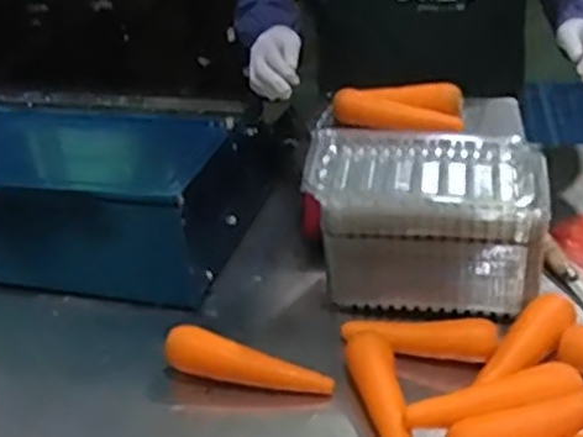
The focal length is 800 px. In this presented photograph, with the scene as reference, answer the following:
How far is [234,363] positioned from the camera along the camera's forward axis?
2.838 feet

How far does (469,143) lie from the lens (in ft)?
3.09

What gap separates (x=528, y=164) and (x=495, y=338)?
0.653 feet

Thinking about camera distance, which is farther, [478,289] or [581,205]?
[581,205]

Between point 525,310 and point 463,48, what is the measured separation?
22.43 inches

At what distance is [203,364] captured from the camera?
0.86 metres

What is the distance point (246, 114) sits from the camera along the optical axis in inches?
43.00

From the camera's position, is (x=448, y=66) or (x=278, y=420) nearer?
(x=278, y=420)

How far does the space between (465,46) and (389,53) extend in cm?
12.2

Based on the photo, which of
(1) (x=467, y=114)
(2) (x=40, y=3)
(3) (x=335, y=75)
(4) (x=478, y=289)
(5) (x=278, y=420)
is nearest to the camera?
(5) (x=278, y=420)

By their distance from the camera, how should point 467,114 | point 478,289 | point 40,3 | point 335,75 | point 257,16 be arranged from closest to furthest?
point 478,289, point 467,114, point 257,16, point 335,75, point 40,3

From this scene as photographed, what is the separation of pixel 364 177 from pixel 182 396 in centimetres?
32.0

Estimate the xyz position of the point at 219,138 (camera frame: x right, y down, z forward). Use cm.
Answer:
(-9.2, -10.2, 102.4)

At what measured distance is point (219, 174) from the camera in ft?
3.34

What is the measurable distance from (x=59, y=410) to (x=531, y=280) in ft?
1.73

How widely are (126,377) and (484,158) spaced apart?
47.3 centimetres

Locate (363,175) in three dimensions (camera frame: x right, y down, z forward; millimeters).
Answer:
(83, -49, 927)

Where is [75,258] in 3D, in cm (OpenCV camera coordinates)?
(-31.3, 5.8, 116.7)

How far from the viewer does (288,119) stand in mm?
1380

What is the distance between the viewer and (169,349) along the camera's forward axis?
34.04 inches

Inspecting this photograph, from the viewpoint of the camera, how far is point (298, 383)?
0.85 m

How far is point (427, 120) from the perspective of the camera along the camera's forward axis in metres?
1.12

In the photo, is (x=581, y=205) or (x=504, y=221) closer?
(x=504, y=221)
